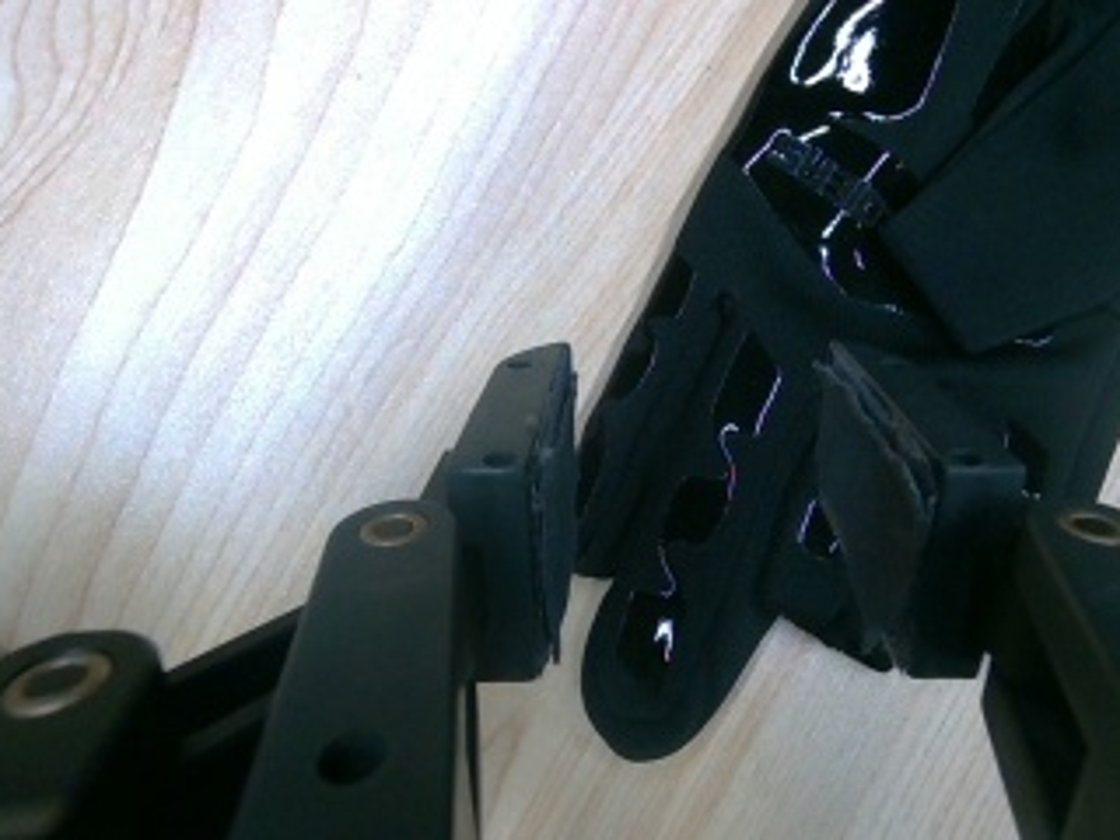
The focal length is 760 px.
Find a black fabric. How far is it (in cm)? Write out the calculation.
Location: (953, 218)
Opposite edges: (680, 242), (1112, 450)
Span in the image = √((1112 - 680)² + (450 - 242)²) = 479 px
Physical span ≈ 9.4 cm
Depth = focal length · physical span / span in the image = 760 · 9.4 / 479 = 14.9 cm
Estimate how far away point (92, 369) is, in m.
0.146
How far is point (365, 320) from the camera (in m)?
0.151
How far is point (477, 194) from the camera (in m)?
0.155
